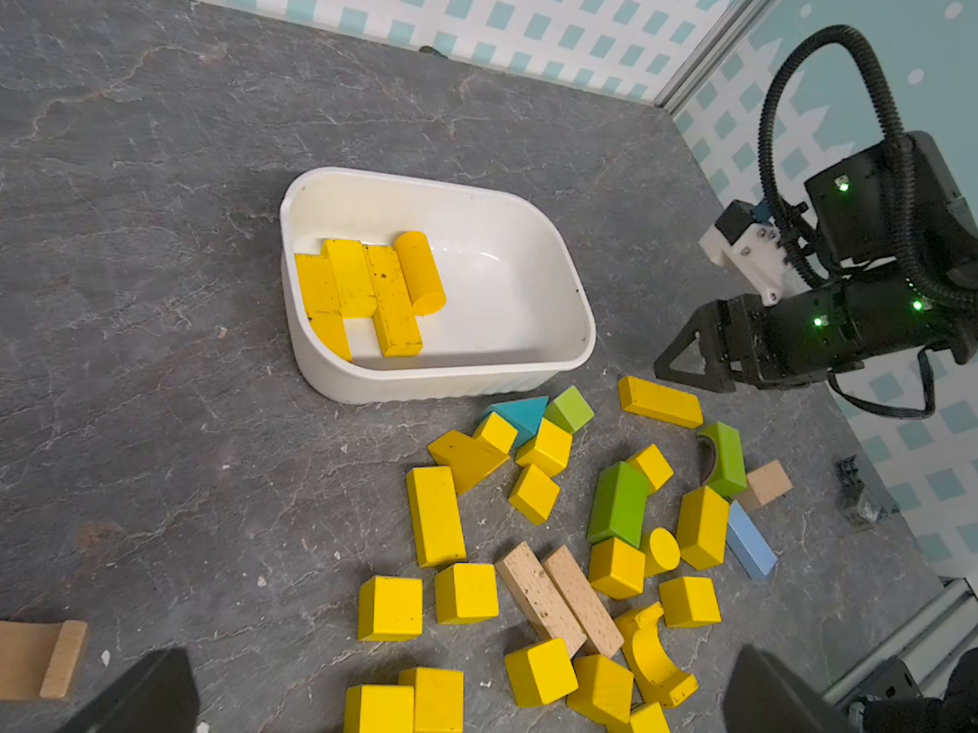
Q: Of the gripper's right or left sides in the wrist camera view, which one lacks the green block at (624, 484)?
A: Left.
Q: Which edge of the green block at (624, 484), left or right as the camera sees it, should a person grab to hold it at the end farthest from the gripper?
A: Right.
